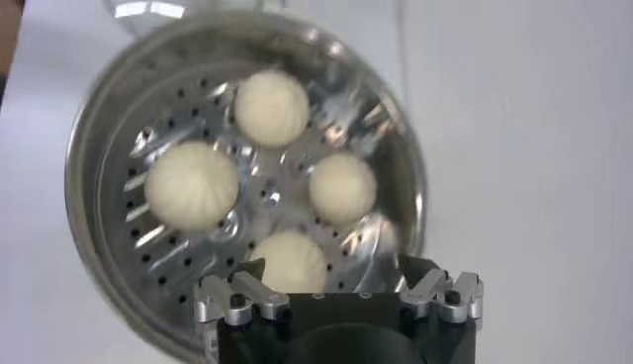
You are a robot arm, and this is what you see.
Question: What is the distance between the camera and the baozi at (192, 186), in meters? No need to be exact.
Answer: 0.26 meters

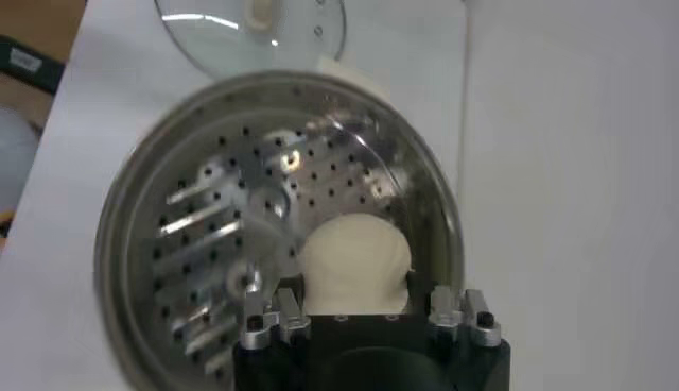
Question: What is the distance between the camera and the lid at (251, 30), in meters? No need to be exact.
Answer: 0.52 meters

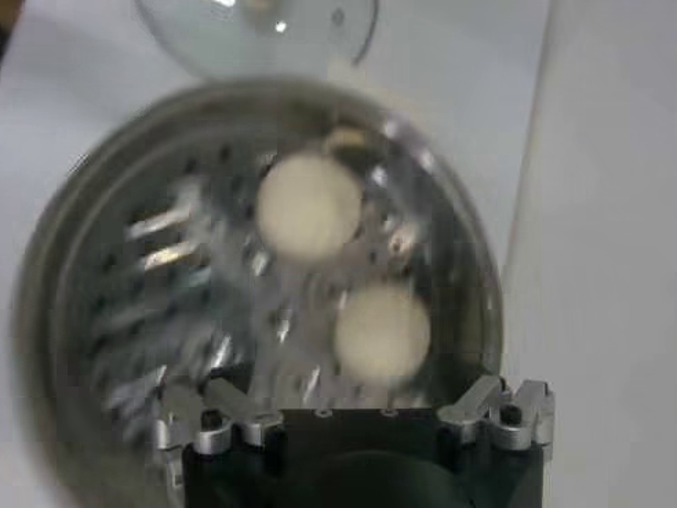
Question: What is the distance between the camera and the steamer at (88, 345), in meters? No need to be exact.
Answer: 0.29 meters

